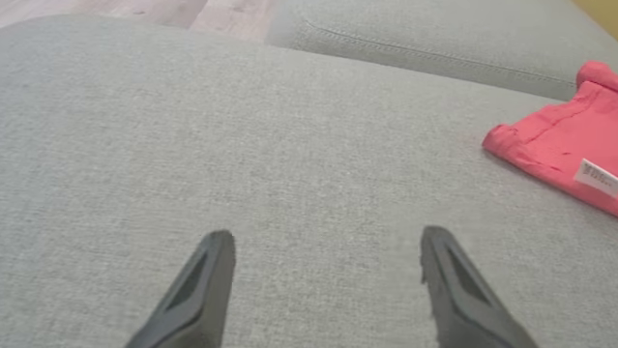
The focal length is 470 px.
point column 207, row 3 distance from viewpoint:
1523 millimetres
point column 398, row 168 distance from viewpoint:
281 millimetres
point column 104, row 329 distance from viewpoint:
176 millimetres
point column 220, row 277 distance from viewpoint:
93 millimetres
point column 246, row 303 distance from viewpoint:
193 millimetres
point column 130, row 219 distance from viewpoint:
220 millimetres
